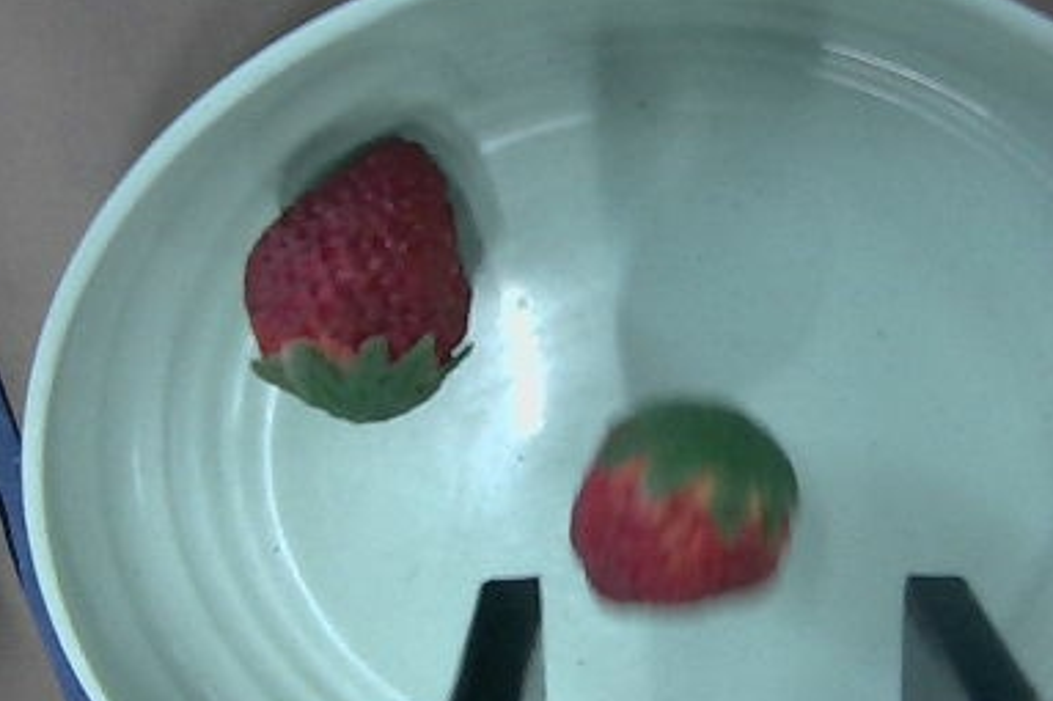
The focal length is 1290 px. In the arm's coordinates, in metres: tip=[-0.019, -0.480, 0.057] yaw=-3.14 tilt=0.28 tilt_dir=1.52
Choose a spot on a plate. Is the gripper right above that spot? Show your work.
Plate: at (806, 182)
Spot straight below the gripper: (719, 455)
Error right in the picture ~ 0.012 m
Error up in the picture ~ 0.041 m
Picture right, in the arm's axes = (cos(yaw), sin(yaw)) = (cos(-3.14), sin(-3.14)) = (-1.000, -0.002)
Picture up, in the arm's axes = (-sin(yaw), cos(yaw)) = (0.002, -1.000)
Move = error right * picture right + error up * picture up = 0.012 * (-1.000, -0.002) + 0.041 * (0.002, -1.000) = (-0.012, -0.041) m
Goal = tip + move = (-0.019, -0.480) + (-0.012, -0.041) = (-0.031, -0.521) m
Length of the move = sqrt((-0.012)**2 + (-0.041)**2) = 0.043 m
Lined up (within 0.02 m)? 0.043 >= 0.02, so no
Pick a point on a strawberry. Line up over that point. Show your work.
Strawberry: at (358, 295)
Spot straight below the gripper: (719, 455)
Error right in the picture ~ -0.047 m
Error up in the picture ~ 0.036 m
Picture right, in the arm's axes = (cos(yaw), sin(yaw)) = (cos(-3.14), sin(-3.14)) = (-1.000, -0.002)
Picture up, in the arm's axes = (-sin(yaw), cos(yaw)) = (0.002, -1.000)
Move = error right * picture right + error up * picture up = -0.047 * (-1.000, -0.002) + 0.036 * (0.002, -1.000) = (0.047, -0.036) m
Goal = tip + move = (-0.019, -0.480) + (0.047, -0.036) = (0.028, -0.516) m
Length of the move = sqrt(0.047**2 + (-0.036)**2) = 0.059 m
Already lined up (within 0.02 m)? 0.059 >= 0.02, so no
